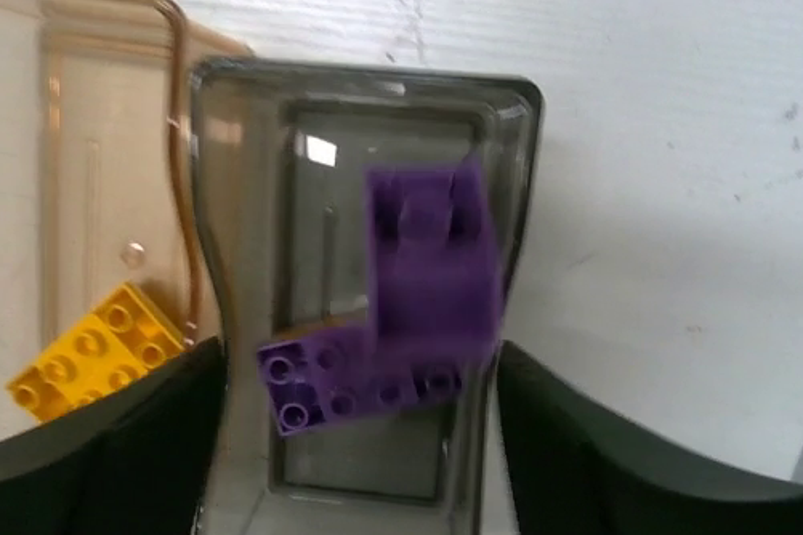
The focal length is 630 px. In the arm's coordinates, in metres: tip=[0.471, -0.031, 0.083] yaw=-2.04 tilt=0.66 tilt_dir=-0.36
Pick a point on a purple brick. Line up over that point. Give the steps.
Purple brick: at (433, 250)
Spot straight below the gripper: (384, 286)
Gap right in the image ≈ 0.017 m
Gap up in the image ≈ 0.022 m
Image right, in the arm's axes = (cos(yaw), sin(yaw)) = (cos(-2.04), sin(-2.04)) = (-0.452, -0.892)
Image up, in the arm's axes = (-sin(yaw), cos(yaw)) = (0.892, -0.452)
Move = gap right × image right + gap up × image up = 0.017 × (-0.452, -0.892) + 0.022 × (0.892, -0.452) = (0.012, -0.025) m
Goal = tip + move = (0.471, -0.031) + (0.012, -0.025) = (0.483, -0.056) m
Length of the move = √(0.012² + (-0.025)²) = 0.028 m
Lined up to begin with (within 0.02 m)? 0.028 ≥ 0.02, so no
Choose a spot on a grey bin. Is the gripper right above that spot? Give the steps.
Grey bin: at (337, 532)
Spot straight below the gripper: (384, 286)
Gap right in the image ≈ -0.014 m
Gap up in the image ≈ -0.085 m
Image right, in the arm's axes = (cos(yaw), sin(yaw)) = (cos(-2.04), sin(-2.04)) = (-0.452, -0.892)
Image up, in the arm's axes = (-sin(yaw), cos(yaw)) = (0.892, -0.452)
Move = gap right × image right + gap up × image up = -0.014 × (-0.452, -0.892) + (-0.085) × (0.892, -0.452) = (-0.069, 0.051) m
Goal = tip + move = (0.471, -0.031) + (-0.069, 0.051) = (0.402, 0.020) m
Length of the move = √((-0.069)² + 0.051²) = 0.086 m
Lined up (within 0.02 m)? 0.086 ≥ 0.02, so no
